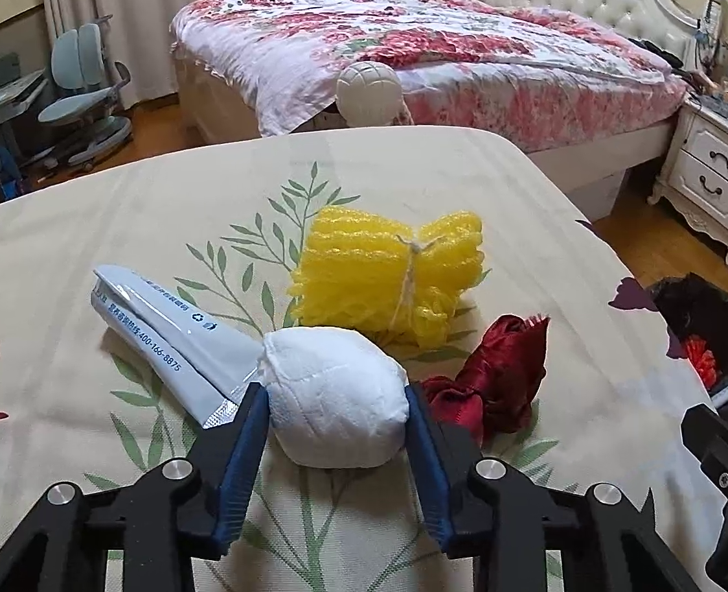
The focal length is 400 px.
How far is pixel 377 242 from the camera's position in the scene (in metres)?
0.14

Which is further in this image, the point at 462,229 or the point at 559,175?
the point at 559,175

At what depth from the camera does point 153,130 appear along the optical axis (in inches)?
78.02

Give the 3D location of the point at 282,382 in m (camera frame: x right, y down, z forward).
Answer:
(-0.024, 0.025, 0.114)

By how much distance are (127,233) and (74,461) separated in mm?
152

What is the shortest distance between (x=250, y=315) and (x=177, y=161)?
0.19 metres

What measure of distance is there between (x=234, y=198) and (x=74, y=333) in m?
0.13

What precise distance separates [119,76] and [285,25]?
1687 mm

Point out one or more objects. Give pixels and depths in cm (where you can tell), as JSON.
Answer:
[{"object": "white wadded tissue ball", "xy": [329, 377], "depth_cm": 11.2}, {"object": "desk chair", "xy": [76, 85], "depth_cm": 162.4}, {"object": "grey-white tube", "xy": [160, 325], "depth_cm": 14.1}, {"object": "floral tablecloth", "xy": [11, 279], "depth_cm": 18.9}, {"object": "red ribbon cloth", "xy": [497, 383], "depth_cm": 12.9}, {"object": "yellow foam net", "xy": [387, 273]}]

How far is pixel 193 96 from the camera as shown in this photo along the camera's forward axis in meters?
1.59

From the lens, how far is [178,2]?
185.6 cm

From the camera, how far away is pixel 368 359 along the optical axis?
0.386ft

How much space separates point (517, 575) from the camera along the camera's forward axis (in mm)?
50

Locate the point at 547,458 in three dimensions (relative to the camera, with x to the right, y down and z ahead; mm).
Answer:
(69, 60, 129)

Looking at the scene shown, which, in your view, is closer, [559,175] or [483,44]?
[483,44]

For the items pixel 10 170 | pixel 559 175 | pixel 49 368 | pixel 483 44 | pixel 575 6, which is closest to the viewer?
pixel 49 368

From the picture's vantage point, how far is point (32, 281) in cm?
18.7

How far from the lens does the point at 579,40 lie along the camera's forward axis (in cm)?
107.5
